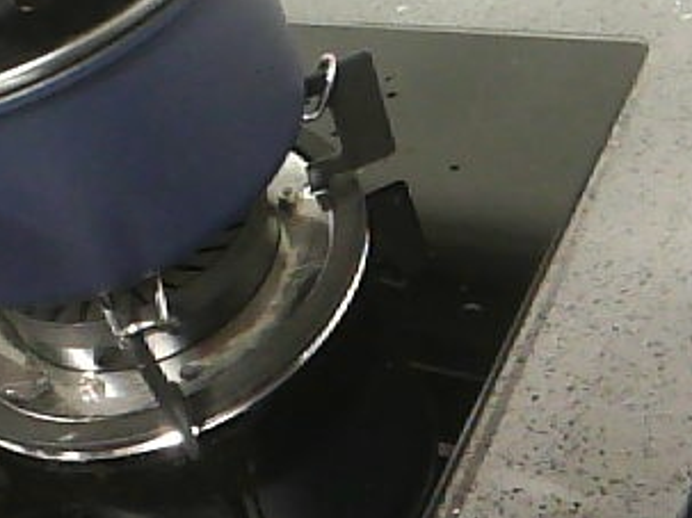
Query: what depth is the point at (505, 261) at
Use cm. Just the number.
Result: 40.2
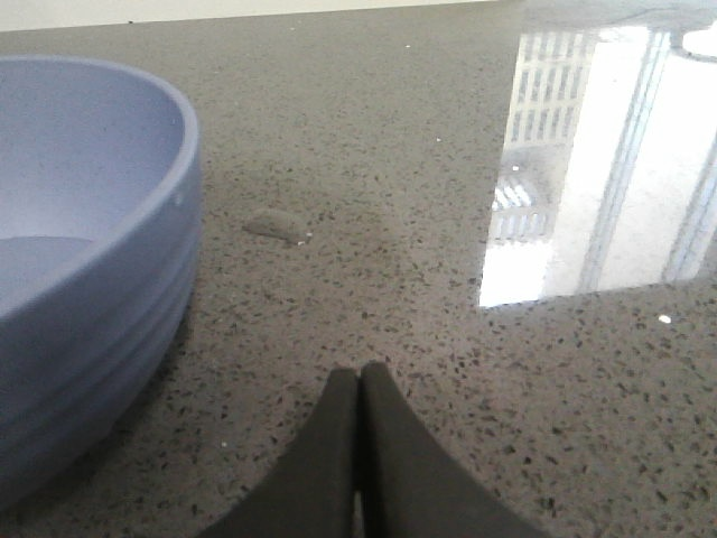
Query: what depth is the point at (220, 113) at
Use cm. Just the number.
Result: 32.4
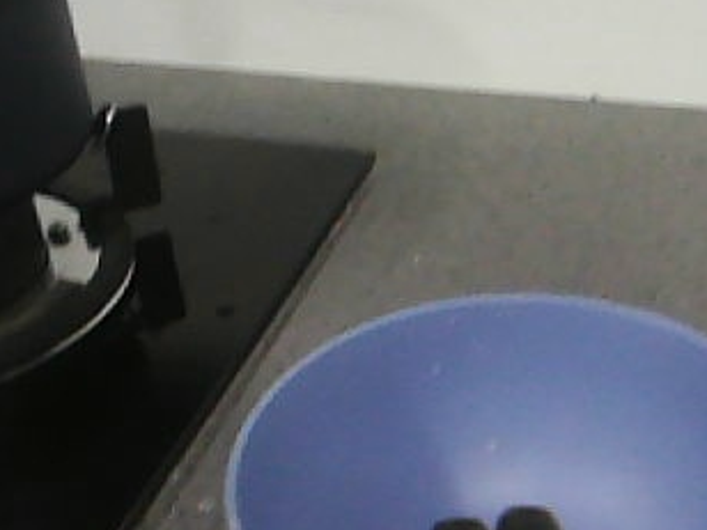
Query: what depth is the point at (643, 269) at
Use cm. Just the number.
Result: 48.3
